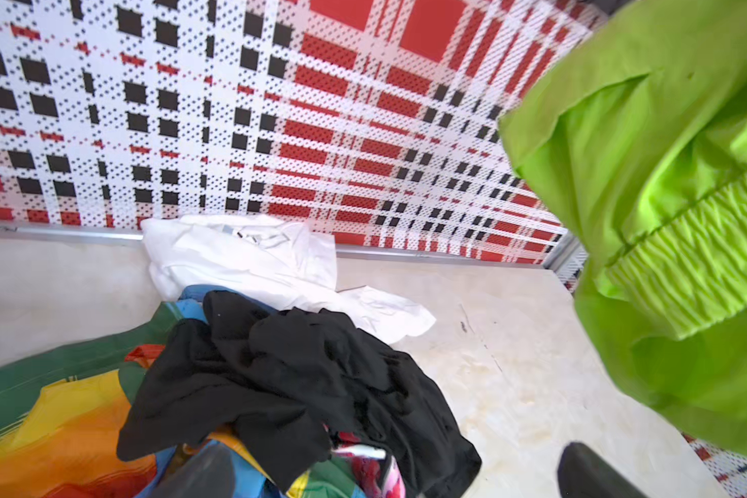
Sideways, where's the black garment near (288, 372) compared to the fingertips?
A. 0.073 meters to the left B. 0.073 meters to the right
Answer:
A
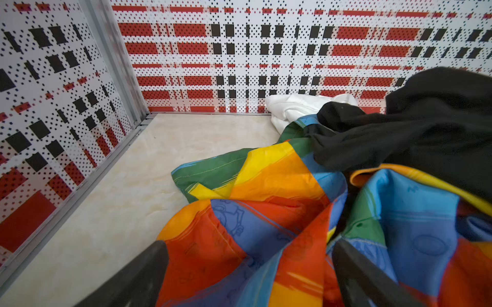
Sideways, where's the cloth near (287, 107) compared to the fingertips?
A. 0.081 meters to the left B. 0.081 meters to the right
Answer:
B
